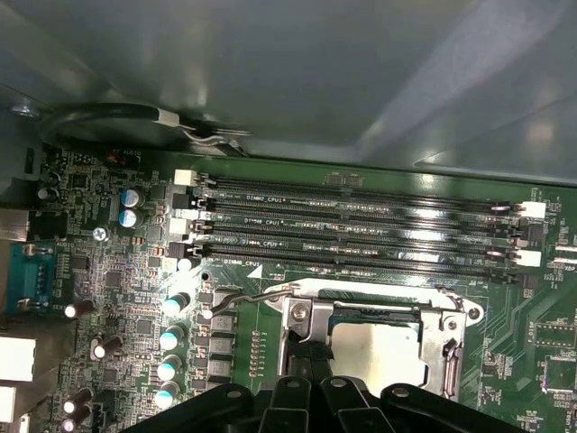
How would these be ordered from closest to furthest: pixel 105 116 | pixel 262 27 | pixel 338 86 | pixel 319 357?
pixel 262 27 → pixel 338 86 → pixel 105 116 → pixel 319 357

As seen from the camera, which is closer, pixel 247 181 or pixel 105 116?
pixel 105 116

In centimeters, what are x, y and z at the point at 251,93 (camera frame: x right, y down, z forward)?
(-1.0, -3.5, 9.8)

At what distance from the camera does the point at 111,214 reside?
6.55 inches

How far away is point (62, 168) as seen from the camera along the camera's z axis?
16.6cm

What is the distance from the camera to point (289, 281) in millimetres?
166

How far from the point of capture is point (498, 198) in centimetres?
16.5

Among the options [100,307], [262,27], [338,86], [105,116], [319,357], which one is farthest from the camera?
[100,307]

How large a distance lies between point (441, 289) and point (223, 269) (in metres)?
0.102

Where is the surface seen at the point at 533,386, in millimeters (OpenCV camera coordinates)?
(118, 79, 169)

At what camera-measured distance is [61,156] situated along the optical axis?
0.166 meters

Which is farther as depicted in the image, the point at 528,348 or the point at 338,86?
the point at 528,348

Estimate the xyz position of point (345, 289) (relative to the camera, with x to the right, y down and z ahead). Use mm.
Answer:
(27, 31, 166)

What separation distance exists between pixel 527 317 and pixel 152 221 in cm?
18.3

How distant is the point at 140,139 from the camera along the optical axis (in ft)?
0.490

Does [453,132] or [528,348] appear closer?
[453,132]

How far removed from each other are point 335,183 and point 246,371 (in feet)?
0.319

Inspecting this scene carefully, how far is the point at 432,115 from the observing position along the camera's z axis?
3.62 inches

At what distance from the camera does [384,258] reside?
166mm

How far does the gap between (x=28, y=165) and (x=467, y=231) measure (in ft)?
0.593

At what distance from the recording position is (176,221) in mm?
148

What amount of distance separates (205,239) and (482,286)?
132 millimetres

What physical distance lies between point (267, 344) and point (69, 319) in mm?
92
